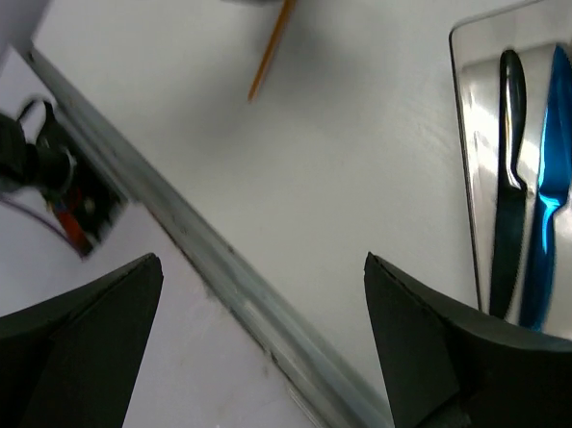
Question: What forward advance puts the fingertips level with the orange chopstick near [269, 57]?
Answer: 29.9 cm along the approach axis.

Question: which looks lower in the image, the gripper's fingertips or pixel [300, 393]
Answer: In the image, pixel [300, 393] appears lower than the gripper's fingertips.

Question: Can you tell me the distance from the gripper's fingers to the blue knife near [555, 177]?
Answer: Approximately 23.7 cm.

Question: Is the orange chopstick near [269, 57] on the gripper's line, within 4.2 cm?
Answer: no

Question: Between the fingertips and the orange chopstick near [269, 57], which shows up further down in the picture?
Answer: In the picture, the fingertips appear further down.

